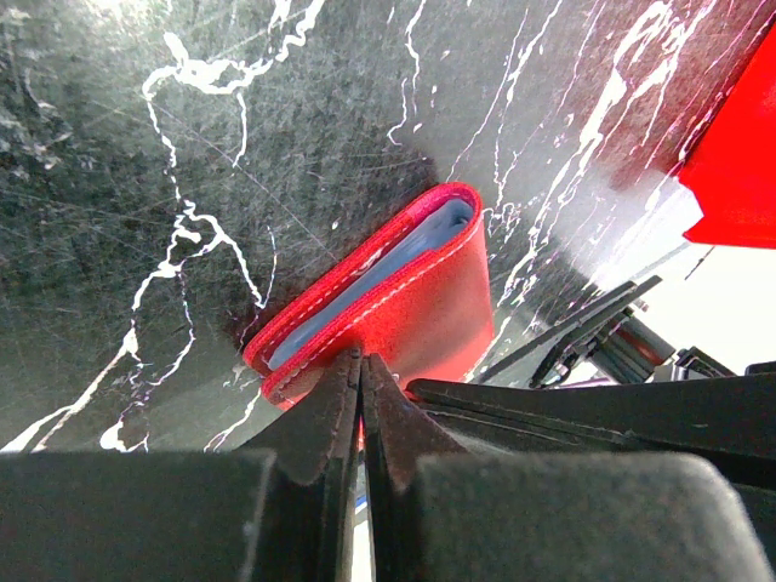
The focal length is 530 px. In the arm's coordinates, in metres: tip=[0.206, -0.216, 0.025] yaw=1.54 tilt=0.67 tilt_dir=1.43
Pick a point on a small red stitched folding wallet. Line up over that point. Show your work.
Small red stitched folding wallet: pixel (399, 303)
Where the gripper would land: (328, 324)
Offset right in the image ≈ 0.013 m
Offset up in the image ≈ 0.016 m
Image right, in the arm's axes = (cos(yaw), sin(yaw)) = (cos(1.54), sin(1.54)) = (0.031, 1.000)
Image up, in the arm's axes = (-sin(yaw), cos(yaw)) = (-1.000, 0.031)
Move = offset right × image right + offset up × image up = 0.013 × (0.031, 1.000) + 0.016 × (-1.000, 0.031) = (-0.016, 0.013) m
Target = tip + move = (0.206, -0.216) + (-0.016, 0.013) = (0.190, -0.203) m
Length of the move = √((-0.016)² + 0.013²) = 0.021 m
Already lined up (within 0.02 m)? 0.021 ≥ 0.02, so no
